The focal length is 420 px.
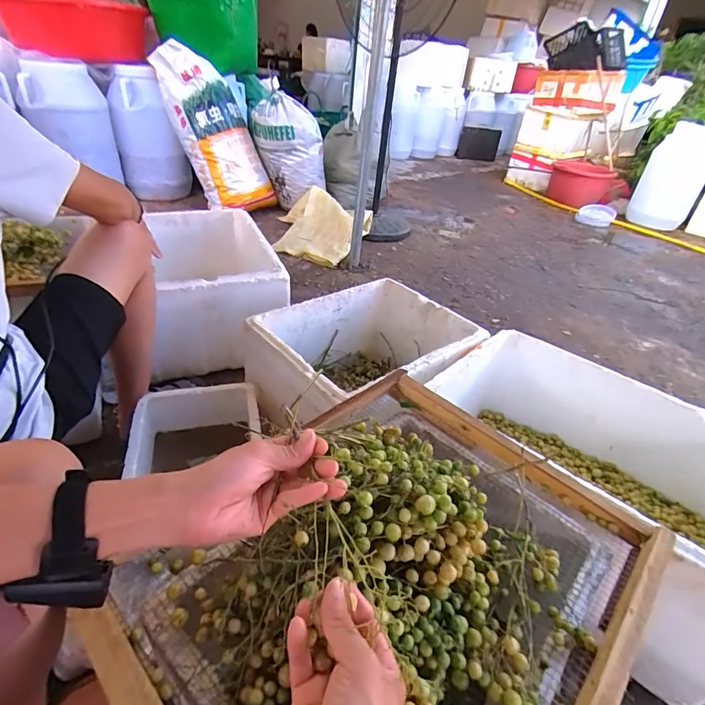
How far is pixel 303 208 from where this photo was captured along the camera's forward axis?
87.82 inches

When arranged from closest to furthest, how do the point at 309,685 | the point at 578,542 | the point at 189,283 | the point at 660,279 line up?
the point at 309,685, the point at 578,542, the point at 189,283, the point at 660,279

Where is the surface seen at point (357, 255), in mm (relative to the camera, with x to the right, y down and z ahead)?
(20, -424, 1803)

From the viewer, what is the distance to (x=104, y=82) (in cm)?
186.8

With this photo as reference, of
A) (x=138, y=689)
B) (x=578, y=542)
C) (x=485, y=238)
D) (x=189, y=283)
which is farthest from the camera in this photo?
(x=485, y=238)

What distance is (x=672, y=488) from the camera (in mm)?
892

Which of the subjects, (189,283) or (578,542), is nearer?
(578,542)

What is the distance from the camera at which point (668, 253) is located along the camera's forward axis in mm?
2209

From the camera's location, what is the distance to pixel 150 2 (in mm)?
1881

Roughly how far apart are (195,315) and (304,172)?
4.157ft

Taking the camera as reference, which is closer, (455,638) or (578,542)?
(455,638)

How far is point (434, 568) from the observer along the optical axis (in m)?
0.458

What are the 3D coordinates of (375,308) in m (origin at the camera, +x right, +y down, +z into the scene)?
(0.067, -0.129, 1.208)

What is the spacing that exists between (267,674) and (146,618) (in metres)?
0.148

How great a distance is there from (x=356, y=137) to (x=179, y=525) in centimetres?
239.6

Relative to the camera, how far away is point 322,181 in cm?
231.3

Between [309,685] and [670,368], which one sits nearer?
[309,685]

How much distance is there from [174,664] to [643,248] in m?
2.694

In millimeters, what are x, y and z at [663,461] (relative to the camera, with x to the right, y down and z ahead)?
(665, 231, 892)

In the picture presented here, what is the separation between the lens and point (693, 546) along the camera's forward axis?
22.13 inches

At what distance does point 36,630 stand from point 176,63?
85.87 inches

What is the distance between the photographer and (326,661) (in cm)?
32.3

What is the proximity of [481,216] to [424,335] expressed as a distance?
1.671 m
